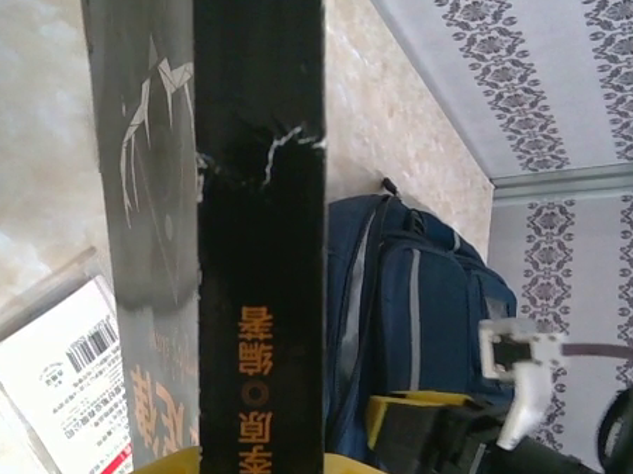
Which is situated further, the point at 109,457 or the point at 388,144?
the point at 388,144

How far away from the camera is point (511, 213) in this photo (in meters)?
0.981

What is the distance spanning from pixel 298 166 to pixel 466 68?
2.407ft

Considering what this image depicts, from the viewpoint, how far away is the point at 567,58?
0.699 meters

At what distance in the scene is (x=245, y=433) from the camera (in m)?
0.055

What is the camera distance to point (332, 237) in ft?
1.342

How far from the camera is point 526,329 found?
34.6 centimetres

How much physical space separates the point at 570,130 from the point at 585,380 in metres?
0.358

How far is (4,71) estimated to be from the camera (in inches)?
10.10

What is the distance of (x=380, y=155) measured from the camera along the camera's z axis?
23.32 inches

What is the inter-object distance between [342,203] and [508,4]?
331 mm

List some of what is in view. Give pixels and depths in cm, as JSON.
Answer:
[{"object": "bag", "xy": [410, 310], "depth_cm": 45.1}]

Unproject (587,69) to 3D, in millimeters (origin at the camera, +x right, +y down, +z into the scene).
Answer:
(323, -199, 713)

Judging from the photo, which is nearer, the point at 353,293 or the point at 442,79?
the point at 353,293

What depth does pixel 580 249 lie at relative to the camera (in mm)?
900

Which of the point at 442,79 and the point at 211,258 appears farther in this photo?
the point at 442,79

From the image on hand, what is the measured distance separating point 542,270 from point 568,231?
2.94 inches

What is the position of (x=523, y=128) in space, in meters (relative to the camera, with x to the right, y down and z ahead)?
(0.296, -0.154, 0.843)
